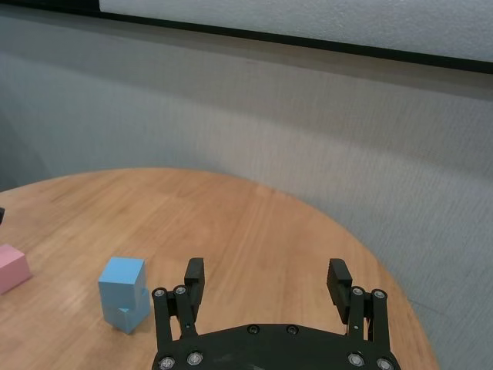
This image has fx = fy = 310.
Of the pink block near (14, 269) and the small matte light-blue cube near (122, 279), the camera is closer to the small matte light-blue cube.
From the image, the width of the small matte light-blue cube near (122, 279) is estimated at 0.04 m.
